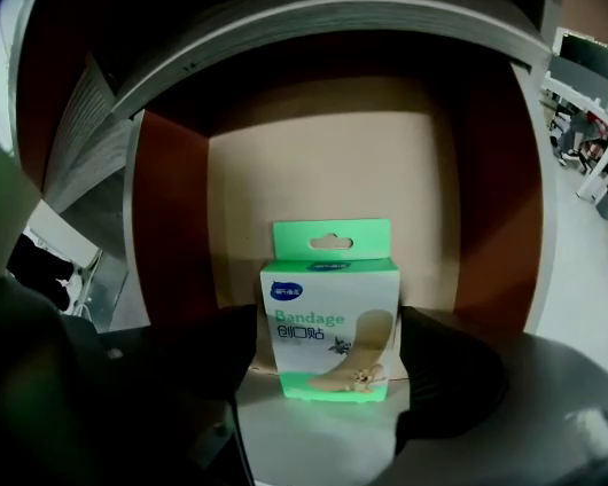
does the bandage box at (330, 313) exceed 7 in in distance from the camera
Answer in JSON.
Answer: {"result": false}
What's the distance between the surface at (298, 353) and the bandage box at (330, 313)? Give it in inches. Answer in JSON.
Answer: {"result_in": 1.3}
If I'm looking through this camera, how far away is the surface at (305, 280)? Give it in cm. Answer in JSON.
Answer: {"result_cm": 7.8}
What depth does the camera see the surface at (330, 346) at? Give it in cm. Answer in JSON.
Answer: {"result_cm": 8.3}
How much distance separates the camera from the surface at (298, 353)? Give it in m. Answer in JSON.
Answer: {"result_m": 0.088}
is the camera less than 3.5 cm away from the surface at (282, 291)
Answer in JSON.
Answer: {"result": false}
